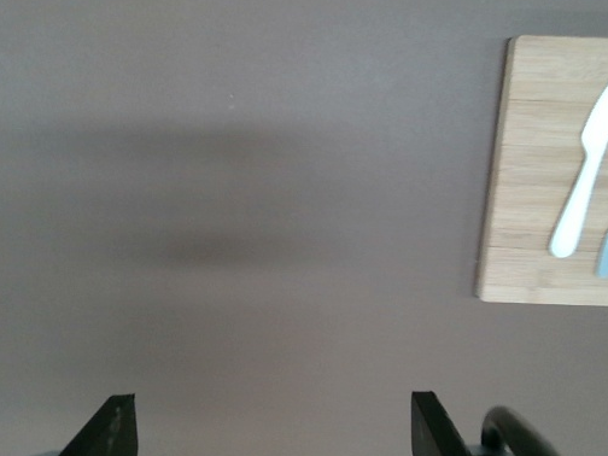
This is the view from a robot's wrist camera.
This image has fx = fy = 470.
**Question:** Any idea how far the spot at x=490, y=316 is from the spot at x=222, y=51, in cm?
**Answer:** 35.2

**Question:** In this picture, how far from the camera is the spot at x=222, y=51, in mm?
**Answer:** 399

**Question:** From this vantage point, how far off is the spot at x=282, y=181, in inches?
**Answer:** 16.8

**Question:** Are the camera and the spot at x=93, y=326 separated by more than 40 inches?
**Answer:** no

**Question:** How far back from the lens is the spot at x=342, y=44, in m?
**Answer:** 0.396

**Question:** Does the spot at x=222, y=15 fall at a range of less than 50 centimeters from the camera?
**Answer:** yes

